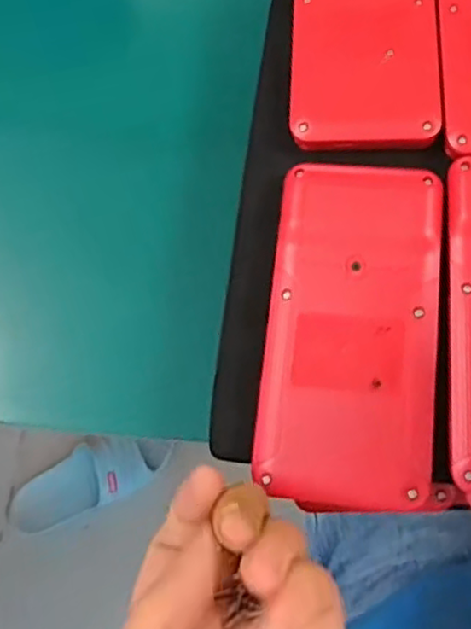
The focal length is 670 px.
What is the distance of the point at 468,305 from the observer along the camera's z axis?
9.33 inches

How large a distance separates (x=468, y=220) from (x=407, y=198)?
24 mm

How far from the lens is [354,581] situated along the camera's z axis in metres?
0.456

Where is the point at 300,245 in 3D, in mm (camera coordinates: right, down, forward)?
(25, -27, 252)

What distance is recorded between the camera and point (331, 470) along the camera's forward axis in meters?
0.244

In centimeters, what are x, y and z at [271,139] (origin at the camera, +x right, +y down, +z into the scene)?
(1.5, -7.4, 27.5)

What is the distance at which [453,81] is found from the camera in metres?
0.251

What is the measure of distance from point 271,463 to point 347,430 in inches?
1.12

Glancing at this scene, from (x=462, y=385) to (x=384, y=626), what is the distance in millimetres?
206

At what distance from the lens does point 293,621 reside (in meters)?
0.210

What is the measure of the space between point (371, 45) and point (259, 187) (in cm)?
7.7

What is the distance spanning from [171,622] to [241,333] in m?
0.099

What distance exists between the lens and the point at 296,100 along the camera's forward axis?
10.35 inches

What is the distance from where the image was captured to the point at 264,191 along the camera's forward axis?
10.80 inches

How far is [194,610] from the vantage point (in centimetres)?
22.0

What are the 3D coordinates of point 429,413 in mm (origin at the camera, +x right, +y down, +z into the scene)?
(68, 33, 236)

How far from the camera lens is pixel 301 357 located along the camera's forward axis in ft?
0.815

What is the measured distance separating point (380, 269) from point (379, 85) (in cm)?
7.8
